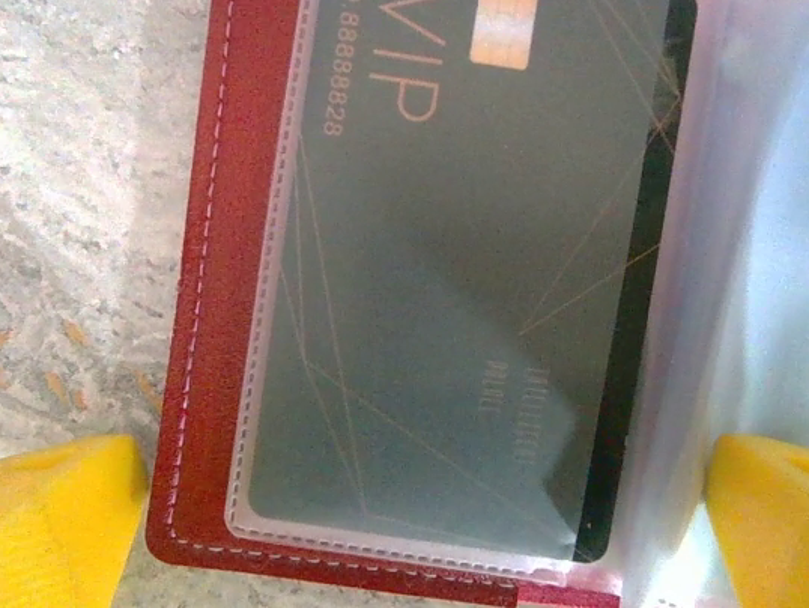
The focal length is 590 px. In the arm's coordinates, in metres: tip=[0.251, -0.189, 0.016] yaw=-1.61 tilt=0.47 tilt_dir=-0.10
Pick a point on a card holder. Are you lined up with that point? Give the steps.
Card holder: pixel (212, 264)
Where the gripper would land: (421, 469)
Offset right in the picture ≈ -0.031 m
Offset up in the picture ≈ 0.032 m
Picture right, in the arm's axes = (cos(yaw), sin(yaw)) = (cos(-1.61), sin(-1.61)) = (-0.039, -0.999)
Picture up, in the arm's axes = (-sin(yaw), cos(yaw)) = (0.999, -0.039)
Move = offset right × picture right + offset up × picture up = -0.031 × (-0.039, -0.999) + 0.032 × (0.999, -0.039) = (0.033, 0.030) m
Goal = tip + move = (0.251, -0.189) + (0.033, 0.030) = (0.284, -0.159) m
Distance to move = √(0.033² + 0.030²) = 0.045 m
Lined up (within 0.02 m)? 0.045 ≥ 0.02, so no
